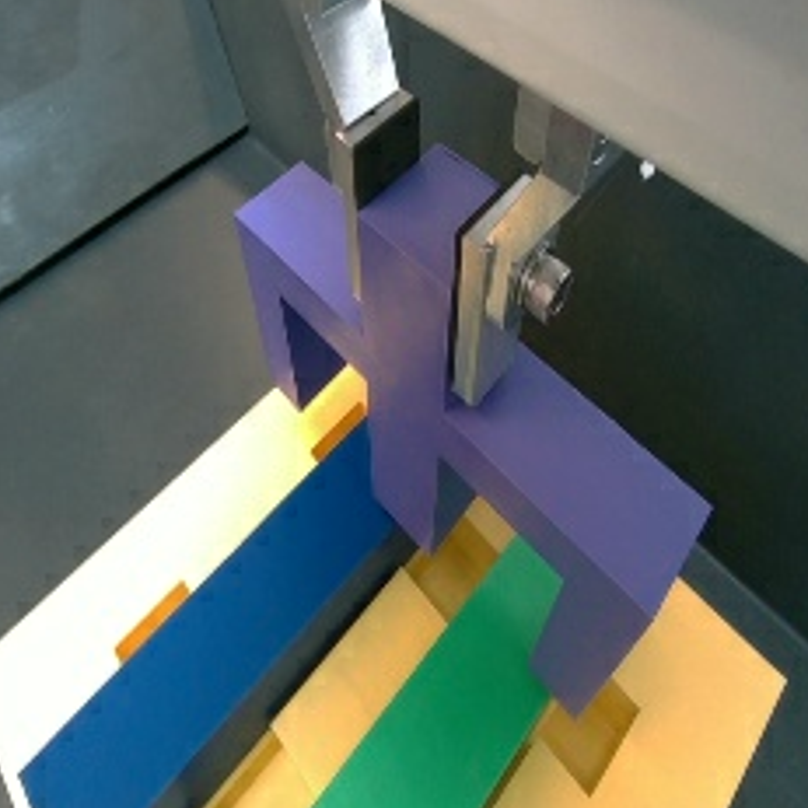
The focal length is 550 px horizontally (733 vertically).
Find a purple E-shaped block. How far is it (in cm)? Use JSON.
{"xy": [620, 529], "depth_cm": 13.3}
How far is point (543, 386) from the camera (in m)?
0.153
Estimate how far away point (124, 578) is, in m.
0.232
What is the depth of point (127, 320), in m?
0.374
